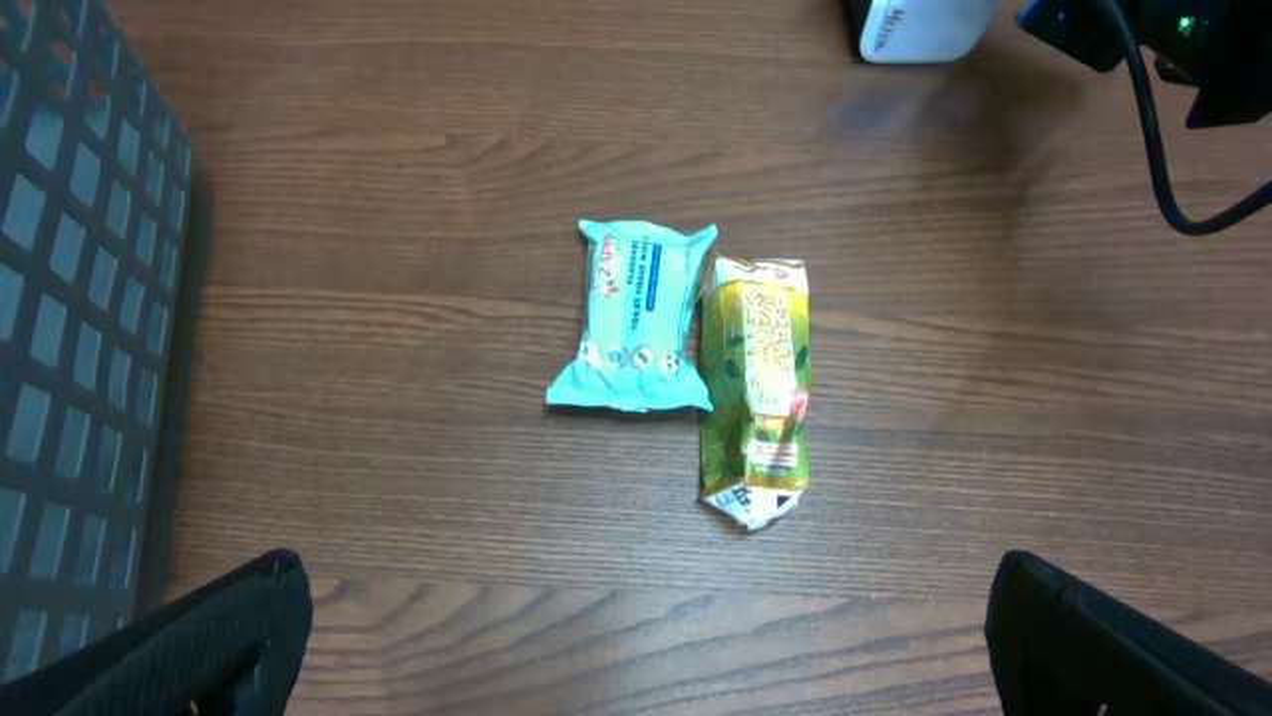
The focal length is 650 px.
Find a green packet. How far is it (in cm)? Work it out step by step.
Location: (752, 364)
Opposite edges: (755, 261), (755, 528)
Size in pixels = 528 - 261 = 267 px
Actual size: about 14.0 cm
Distance = focal length * actual size / size in pixels = 650 * 14.0 / 267 = 34.1 cm
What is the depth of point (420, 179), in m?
0.419
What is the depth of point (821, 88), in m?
0.465
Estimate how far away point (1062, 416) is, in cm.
36.9
